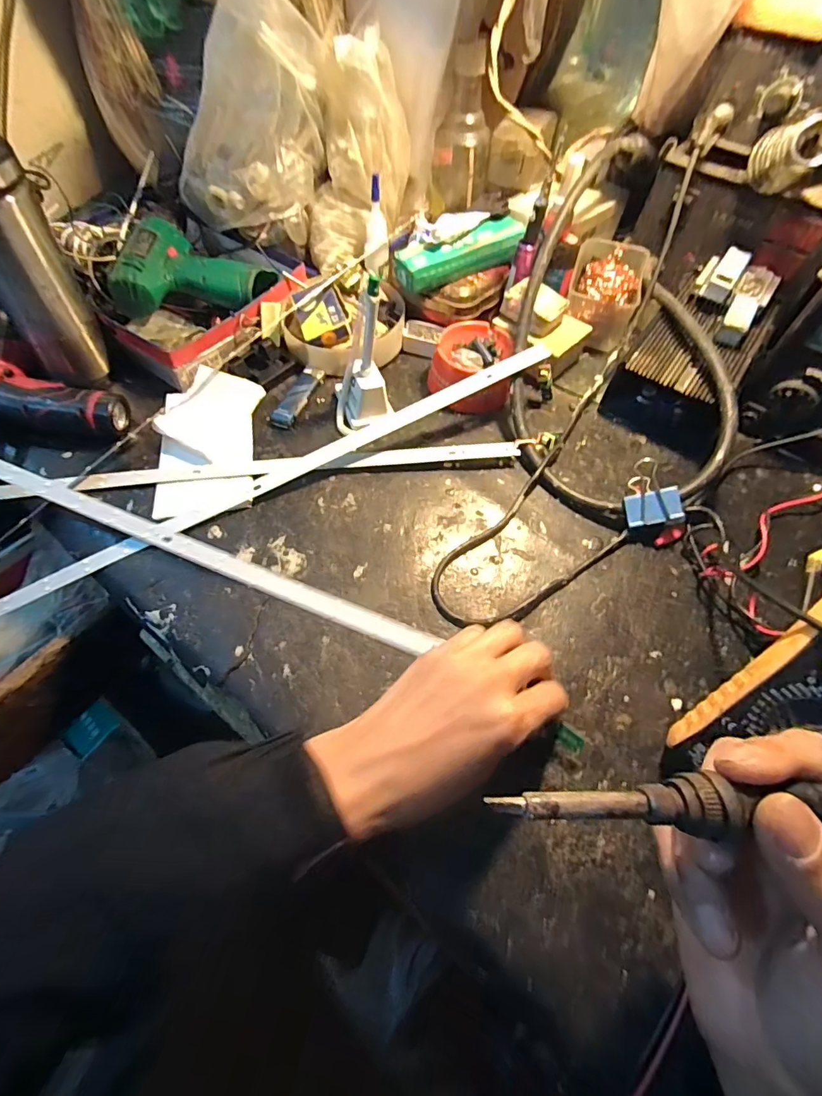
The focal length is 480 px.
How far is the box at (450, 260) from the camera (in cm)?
50.4
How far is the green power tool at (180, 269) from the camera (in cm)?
50.7
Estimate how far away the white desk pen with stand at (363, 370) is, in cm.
42.6
